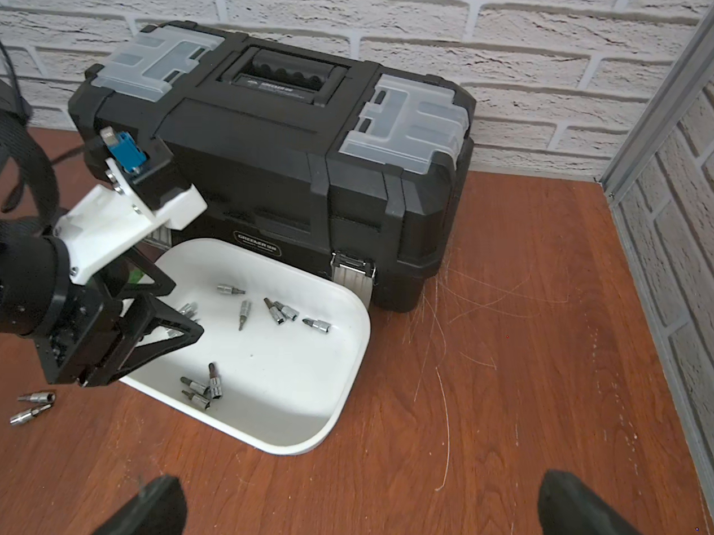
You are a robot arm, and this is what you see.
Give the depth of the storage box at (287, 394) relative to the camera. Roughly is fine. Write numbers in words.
thirty-nine centimetres
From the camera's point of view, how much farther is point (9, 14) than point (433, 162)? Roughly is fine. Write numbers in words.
twenty-three centimetres
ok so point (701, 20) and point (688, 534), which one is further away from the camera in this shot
point (701, 20)
